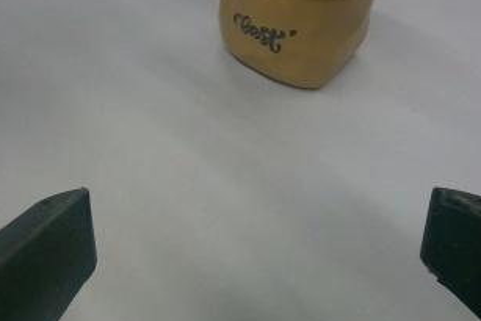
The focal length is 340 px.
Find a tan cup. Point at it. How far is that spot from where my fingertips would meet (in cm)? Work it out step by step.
Where the fingertips would meet: at (251, 197), depth ≈ 11.2 cm
Tan cup: at (293, 32), depth ≈ 16.3 cm
Forward = object depth - fingertip depth = 16.3 - 11.2 = 5.1 cm
Right of the fingertips ≈ 2.4 cm
Down from the fingertips ≈ -7.6 cm
Total distance = sqrt(forward^2 + right^2 + down^2) = sqrt(5.1^2 + 2.4^2 + (-7.6)^2) = 9.5 cm
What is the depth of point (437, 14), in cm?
22.0
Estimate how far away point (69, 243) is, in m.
0.08
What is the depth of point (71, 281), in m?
0.08
